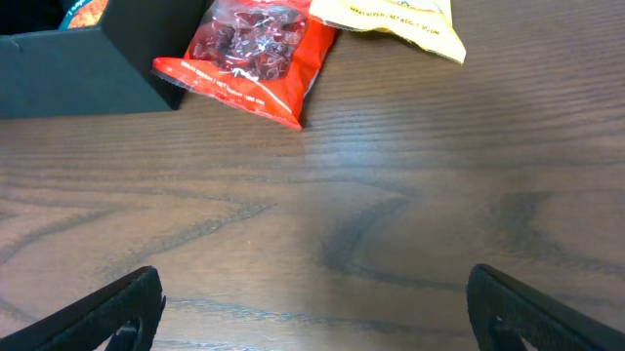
- Give me the depth of the point at [525, 20]. A rough figure will do.
- Depth: 226 millimetres.
- Distance of the point at [206, 63] from the lens? A rough figure will do.
- Estimated at 207 millimetres.
- Can you tell how far the point at [222, 92] is from the camera? A rough figure will do.
- That's 207 millimetres.
- Roughly how far is the point at [244, 140] from the point at [122, 27] in the actual scene? A rough figure will do.
- ~100 millimetres
